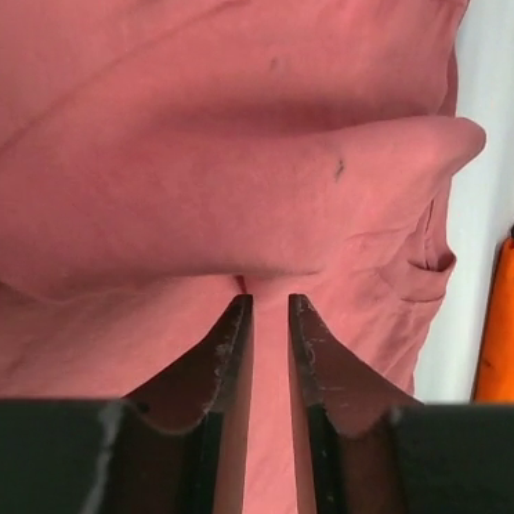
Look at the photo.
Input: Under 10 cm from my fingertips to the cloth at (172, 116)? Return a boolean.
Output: True
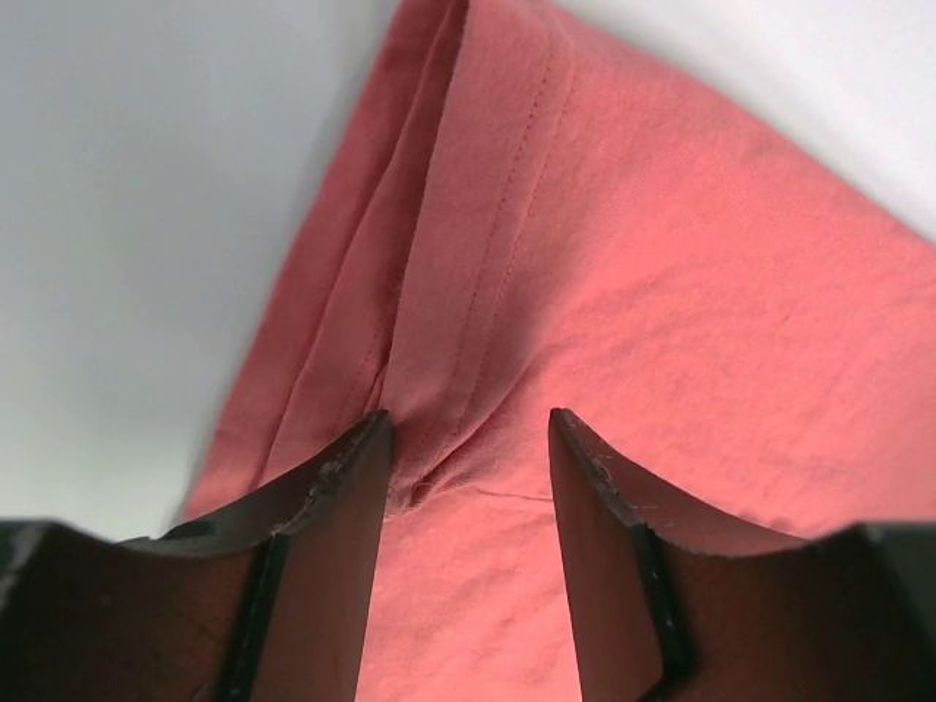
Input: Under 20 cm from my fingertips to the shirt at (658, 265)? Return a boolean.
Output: True
